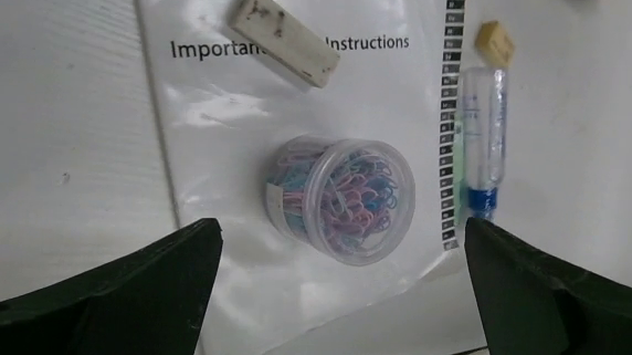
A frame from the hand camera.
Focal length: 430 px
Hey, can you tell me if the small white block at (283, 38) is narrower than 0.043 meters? Yes.
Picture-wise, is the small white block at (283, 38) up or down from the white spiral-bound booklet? up
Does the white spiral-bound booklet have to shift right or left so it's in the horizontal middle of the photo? right
